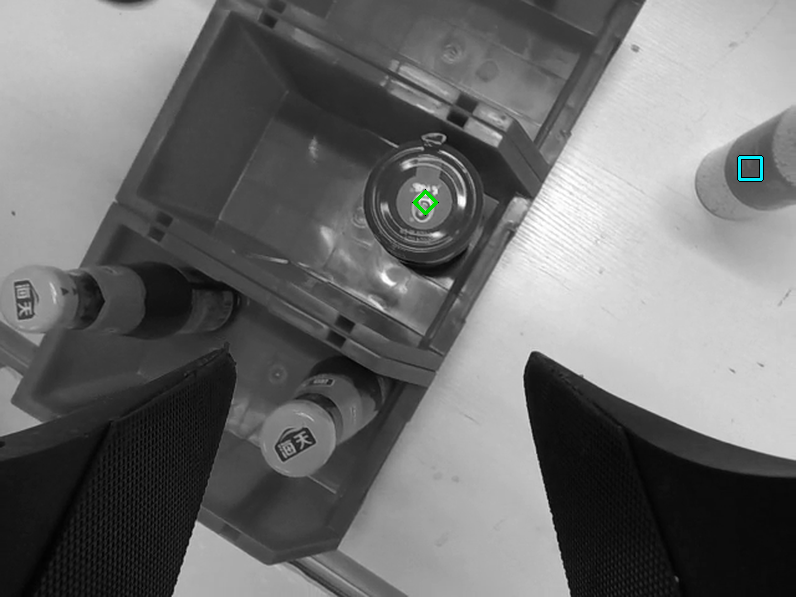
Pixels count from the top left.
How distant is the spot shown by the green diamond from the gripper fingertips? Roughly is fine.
around 137 millimetres
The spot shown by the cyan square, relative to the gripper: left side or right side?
right
